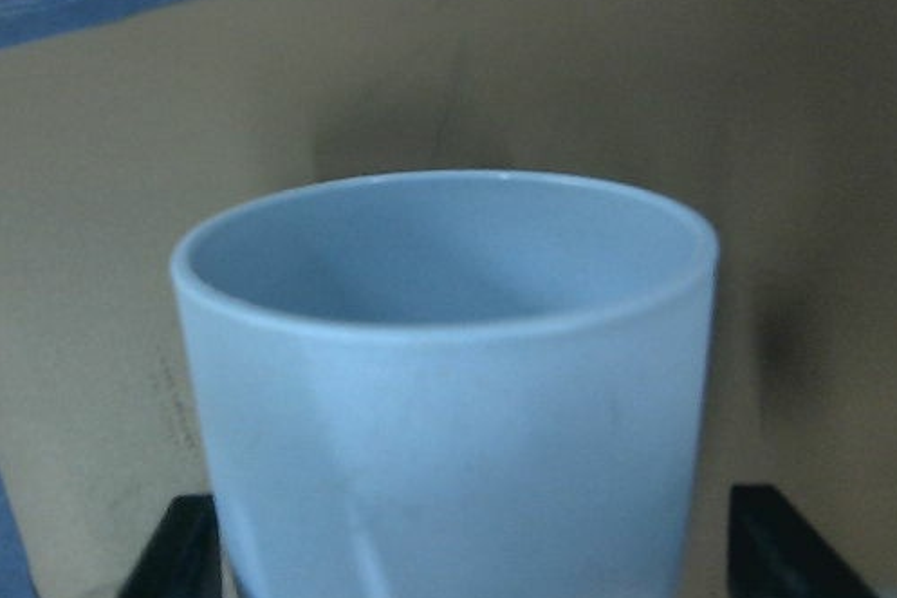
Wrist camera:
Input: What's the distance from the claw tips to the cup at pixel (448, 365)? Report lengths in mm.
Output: ~69 mm
